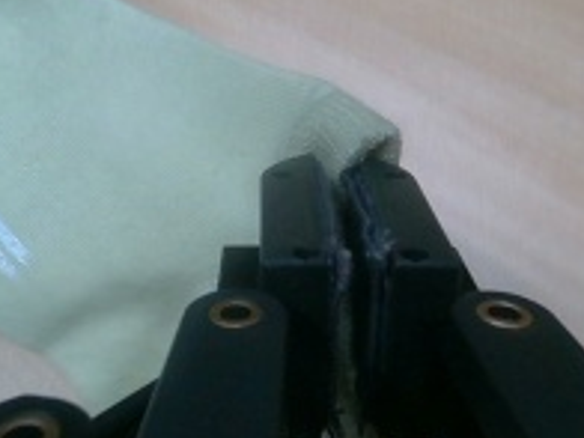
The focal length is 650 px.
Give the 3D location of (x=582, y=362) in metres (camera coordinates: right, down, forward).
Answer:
(0.029, 0.014, 0.066)

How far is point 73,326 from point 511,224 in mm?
119

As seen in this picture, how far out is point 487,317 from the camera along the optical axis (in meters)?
0.074

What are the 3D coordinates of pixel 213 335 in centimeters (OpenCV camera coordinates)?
(-0.8, 1.2, 6.9)

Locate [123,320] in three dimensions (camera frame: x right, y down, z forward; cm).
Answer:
(-3.1, 1.9, 12.0)

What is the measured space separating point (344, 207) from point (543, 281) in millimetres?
95

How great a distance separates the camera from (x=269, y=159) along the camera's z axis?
115 mm

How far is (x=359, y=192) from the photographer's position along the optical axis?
0.097 meters

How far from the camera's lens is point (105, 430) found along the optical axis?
0.064 meters

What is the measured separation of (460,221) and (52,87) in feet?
0.371

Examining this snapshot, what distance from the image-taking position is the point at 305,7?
22.9 cm

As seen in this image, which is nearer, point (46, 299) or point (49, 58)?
point (46, 299)

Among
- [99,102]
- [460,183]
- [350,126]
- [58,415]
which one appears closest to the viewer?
[58,415]

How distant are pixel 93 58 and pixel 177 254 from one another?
5.3 centimetres

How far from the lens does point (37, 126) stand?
0.139 meters

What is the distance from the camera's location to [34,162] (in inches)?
5.32

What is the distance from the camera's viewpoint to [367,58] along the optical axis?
214 mm

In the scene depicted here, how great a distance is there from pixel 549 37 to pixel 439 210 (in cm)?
7.5

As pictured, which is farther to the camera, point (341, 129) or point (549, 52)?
point (549, 52)

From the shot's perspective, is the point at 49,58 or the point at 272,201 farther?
the point at 49,58

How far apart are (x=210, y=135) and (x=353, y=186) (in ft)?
0.120

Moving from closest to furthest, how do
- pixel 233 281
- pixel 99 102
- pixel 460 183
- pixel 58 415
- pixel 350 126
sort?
pixel 58 415 → pixel 233 281 → pixel 350 126 → pixel 99 102 → pixel 460 183

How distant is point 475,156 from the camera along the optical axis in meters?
0.193
